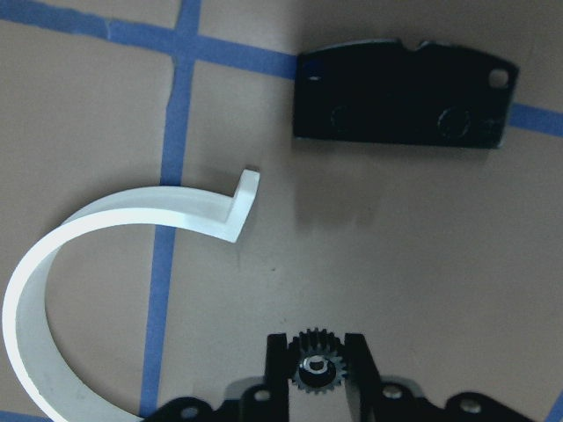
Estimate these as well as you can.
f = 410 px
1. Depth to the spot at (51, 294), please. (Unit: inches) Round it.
9
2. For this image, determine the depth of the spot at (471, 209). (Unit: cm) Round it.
20
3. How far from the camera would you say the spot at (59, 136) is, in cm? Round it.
18
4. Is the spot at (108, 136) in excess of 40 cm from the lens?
No
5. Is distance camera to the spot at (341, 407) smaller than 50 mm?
No
